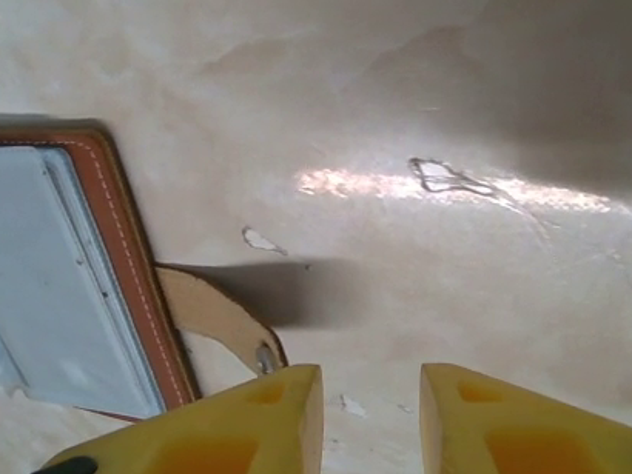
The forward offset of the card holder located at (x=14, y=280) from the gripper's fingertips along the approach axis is 76 millimeters.
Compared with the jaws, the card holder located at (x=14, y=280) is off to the left.
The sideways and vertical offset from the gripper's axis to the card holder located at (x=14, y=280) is 105 millimeters left and 36 millimeters down.
